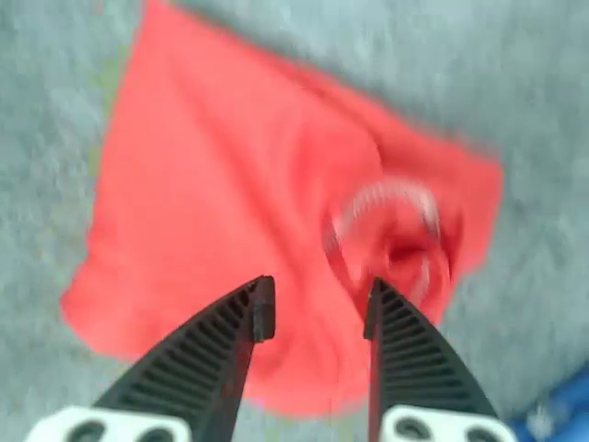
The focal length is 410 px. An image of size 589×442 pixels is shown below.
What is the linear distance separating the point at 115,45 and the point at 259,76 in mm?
67

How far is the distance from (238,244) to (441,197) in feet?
0.31

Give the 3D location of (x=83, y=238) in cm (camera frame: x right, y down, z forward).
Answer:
(-11.1, 0.8, 21.1)

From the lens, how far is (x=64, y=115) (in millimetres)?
192

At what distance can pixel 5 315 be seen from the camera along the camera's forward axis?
0.22m

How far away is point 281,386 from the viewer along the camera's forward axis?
8.52 inches

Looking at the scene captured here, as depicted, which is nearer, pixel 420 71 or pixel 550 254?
pixel 420 71

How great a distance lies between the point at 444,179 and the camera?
18.1 cm

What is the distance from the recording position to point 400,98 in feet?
0.63

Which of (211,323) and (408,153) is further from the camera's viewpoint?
(408,153)

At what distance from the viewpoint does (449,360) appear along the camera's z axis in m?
0.09

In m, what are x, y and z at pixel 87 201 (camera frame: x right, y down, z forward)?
(-0.106, -0.010, 0.205)

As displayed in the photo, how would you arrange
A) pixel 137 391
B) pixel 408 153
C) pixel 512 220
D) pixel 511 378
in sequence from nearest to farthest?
pixel 137 391
pixel 408 153
pixel 512 220
pixel 511 378

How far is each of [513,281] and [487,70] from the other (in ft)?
0.36

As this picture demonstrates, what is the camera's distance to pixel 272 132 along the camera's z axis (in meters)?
0.18

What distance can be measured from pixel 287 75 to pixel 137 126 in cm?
7.1

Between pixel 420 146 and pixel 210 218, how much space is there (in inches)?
3.96

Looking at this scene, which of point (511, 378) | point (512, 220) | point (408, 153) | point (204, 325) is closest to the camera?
point (204, 325)

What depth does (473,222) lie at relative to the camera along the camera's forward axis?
184mm

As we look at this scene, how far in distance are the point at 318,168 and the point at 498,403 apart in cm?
17.9

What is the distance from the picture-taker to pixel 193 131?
0.604 feet

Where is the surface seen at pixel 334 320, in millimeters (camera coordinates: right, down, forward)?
(15, 48, 202)

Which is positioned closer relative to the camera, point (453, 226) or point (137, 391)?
point (137, 391)
